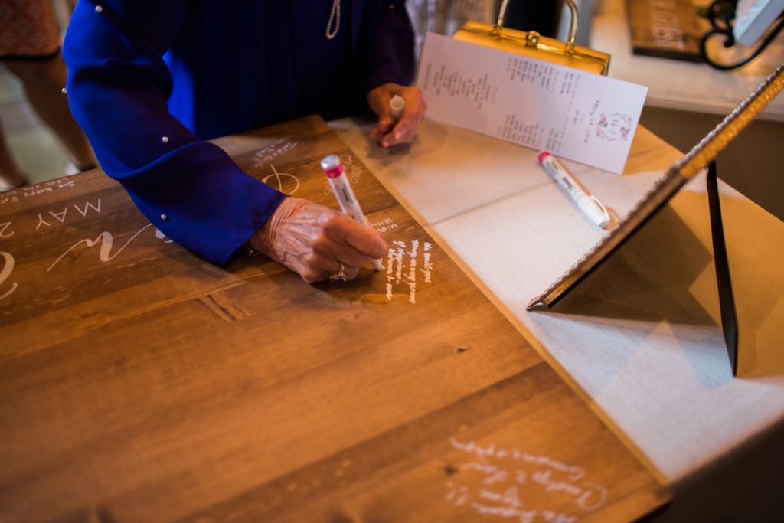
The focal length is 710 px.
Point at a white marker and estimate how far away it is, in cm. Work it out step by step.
Pixel: (345, 193)
Edges: (327, 156), (380, 268)
Apparent size = √((380 − 327)² + (268 − 156)²) = 124 px
Real size ≈ 9.9 cm
Distance = focal length × real size / apparent size = 710 × 9.9 / 124 = 56.7 cm
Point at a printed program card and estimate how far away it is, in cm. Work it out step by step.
Pixel: (530, 102)
Edges: (420, 69), (633, 132)
Apparent size = √((633 − 420)² + (132 − 69)²) = 222 px
Real size ≈ 24.0 cm
Distance = focal length × real size / apparent size = 710 × 24.0 / 222 = 76.8 cm
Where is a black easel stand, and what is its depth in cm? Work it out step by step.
Pixel: (723, 270)
Edges: (710, 162), (736, 374)
Apparent size = √((736 − 710)² + (374 − 162)²) = 214 px
Real size ≈ 18.2 cm
Distance = focal length × real size / apparent size = 710 × 18.2 / 214 = 60.4 cm
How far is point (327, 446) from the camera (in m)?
0.50
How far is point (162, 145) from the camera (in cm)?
62.4
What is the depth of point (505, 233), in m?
0.68
